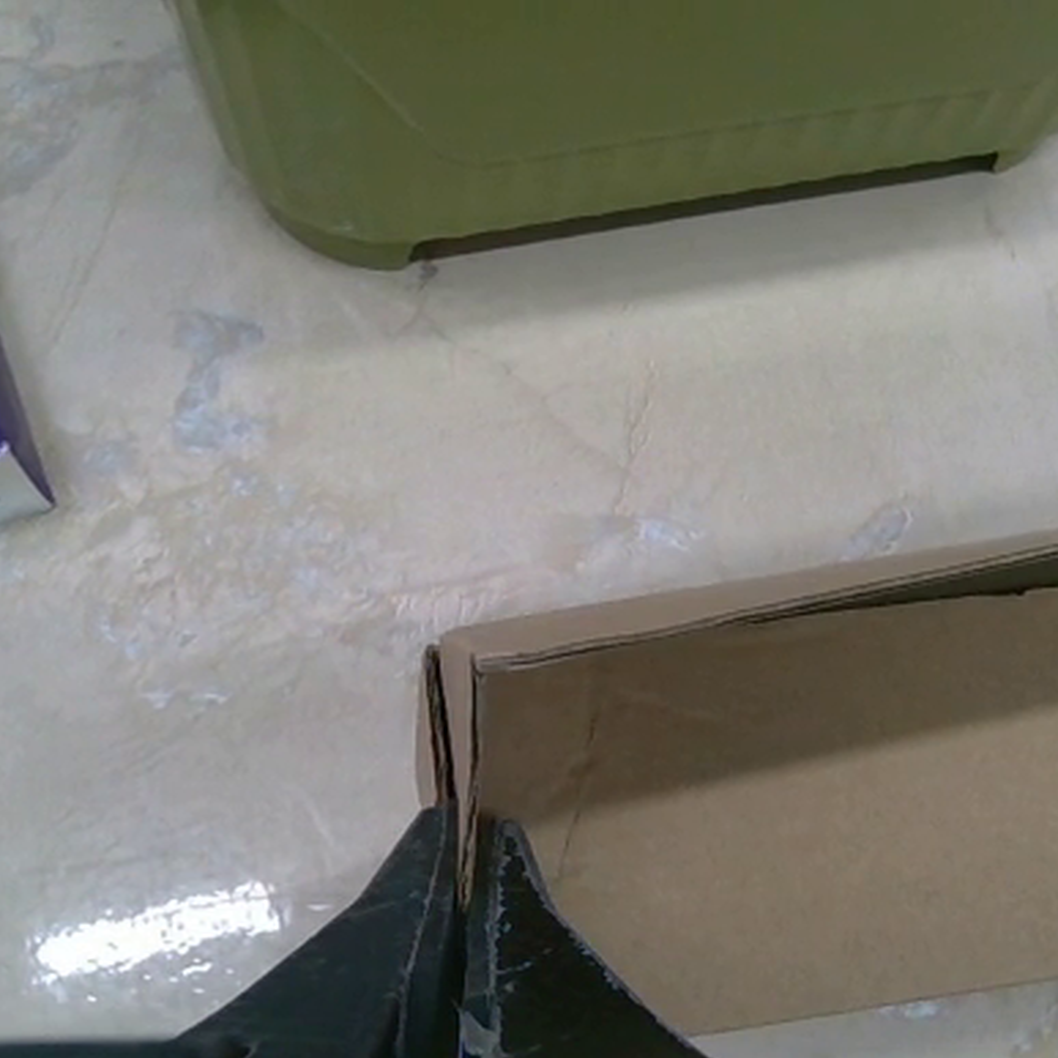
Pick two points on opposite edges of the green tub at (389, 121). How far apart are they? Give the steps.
Physical span ≈ 29.8 cm
Edge pixels: (222, 132), (1053, 132)
Span in pixels = 1053 − 222 = 831 px
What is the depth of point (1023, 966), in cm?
15.8
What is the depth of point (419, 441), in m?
0.368
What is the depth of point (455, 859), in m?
0.122
